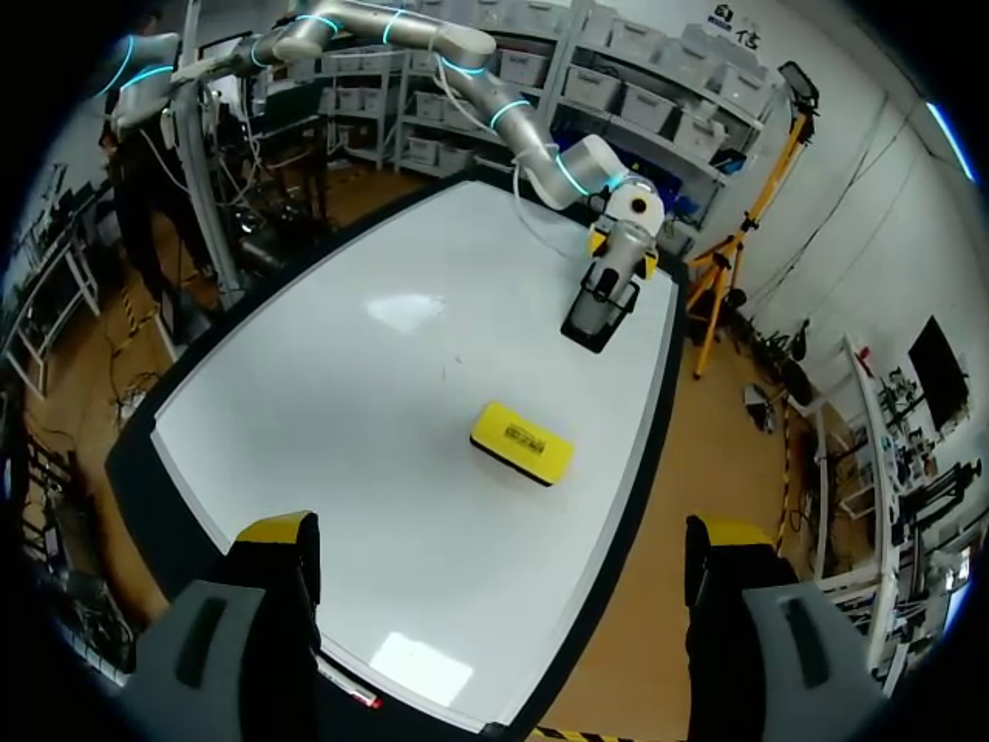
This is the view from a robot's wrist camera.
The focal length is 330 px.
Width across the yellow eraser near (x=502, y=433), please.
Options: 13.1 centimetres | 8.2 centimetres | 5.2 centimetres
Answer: 5.2 centimetres
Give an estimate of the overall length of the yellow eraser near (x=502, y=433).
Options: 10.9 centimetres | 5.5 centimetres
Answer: 10.9 centimetres
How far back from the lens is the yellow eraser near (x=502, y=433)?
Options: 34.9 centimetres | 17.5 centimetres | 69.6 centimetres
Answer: 34.9 centimetres
